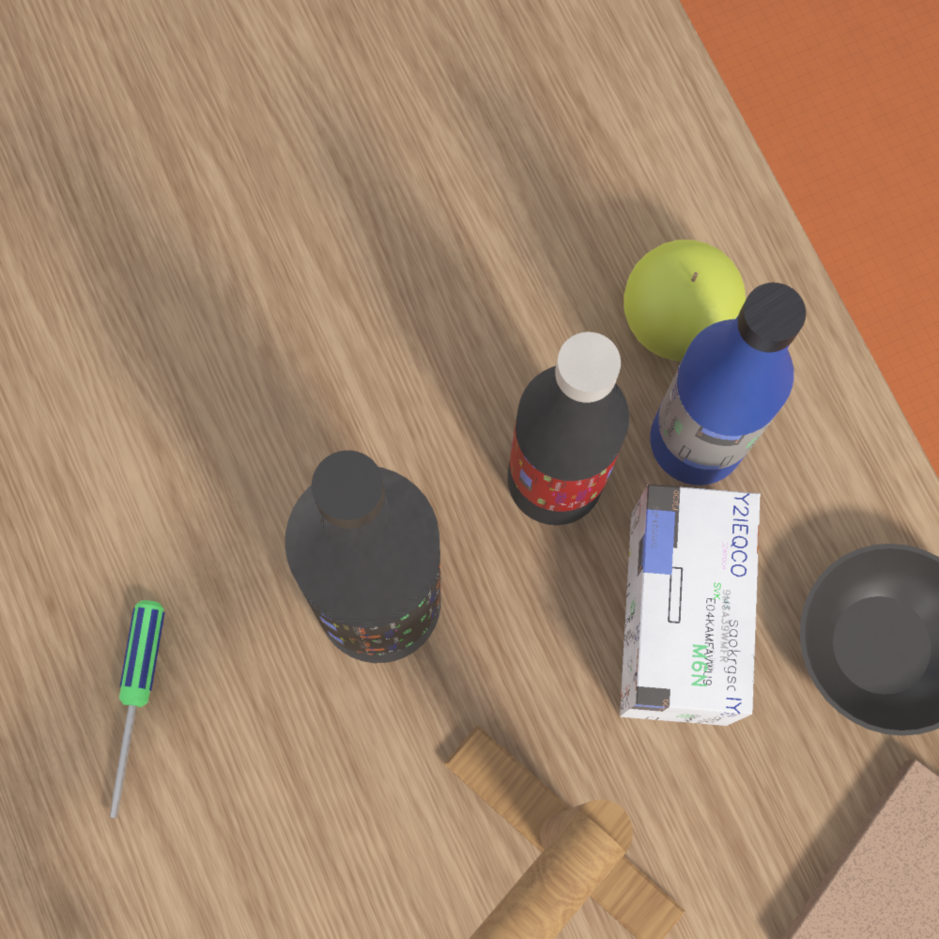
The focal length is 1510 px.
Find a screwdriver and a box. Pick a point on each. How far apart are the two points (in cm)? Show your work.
Screwdriver: at (137, 678), depth: about 88.9 cm
Box: at (691, 606), depth: about 84.1 cm
Difference in the image plane: about 32.3 cm
Depth difference = 88.9 - 84.1 = 4.8 cm
Distance = sqrt(difference in the image plane^2 + depth difference^2) = sqrt(32.3^2 + 4.8^2) = 32.7 cm
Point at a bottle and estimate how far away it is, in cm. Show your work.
Pixel: (729, 388)
Edge pixels: (685, 354), (778, 410)
Apparent size = sqrt((778 - 685)^2 + (410 - 354)^2) = 109 px
Actual size: about 5.8 cm
Distance = focal length * actual size / apparent size = 1510 * 5.8 / 109 = 80.3 cm
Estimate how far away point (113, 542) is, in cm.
92.7
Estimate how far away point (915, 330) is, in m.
1.921
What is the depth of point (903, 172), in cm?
197.4
